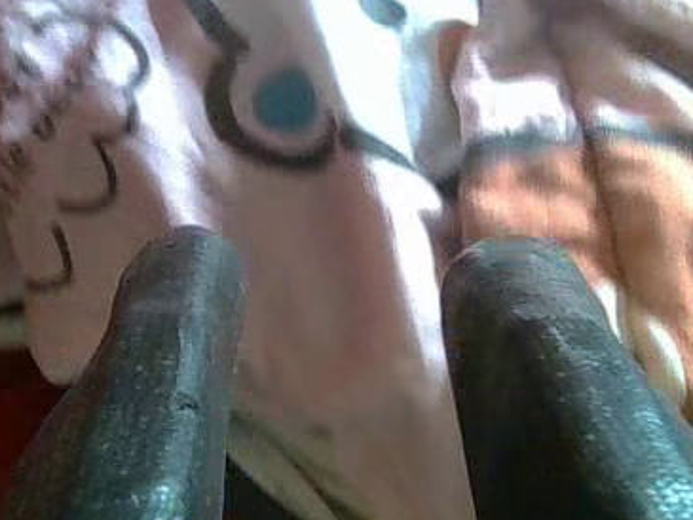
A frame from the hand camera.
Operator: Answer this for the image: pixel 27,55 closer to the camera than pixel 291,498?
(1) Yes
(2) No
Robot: (1) Yes
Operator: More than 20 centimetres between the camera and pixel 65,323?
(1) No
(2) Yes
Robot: (2) Yes
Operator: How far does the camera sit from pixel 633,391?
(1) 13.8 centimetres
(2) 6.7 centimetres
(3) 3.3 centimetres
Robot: (2) 6.7 centimetres
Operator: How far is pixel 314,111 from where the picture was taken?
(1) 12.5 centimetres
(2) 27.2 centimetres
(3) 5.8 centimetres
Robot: (2) 27.2 centimetres
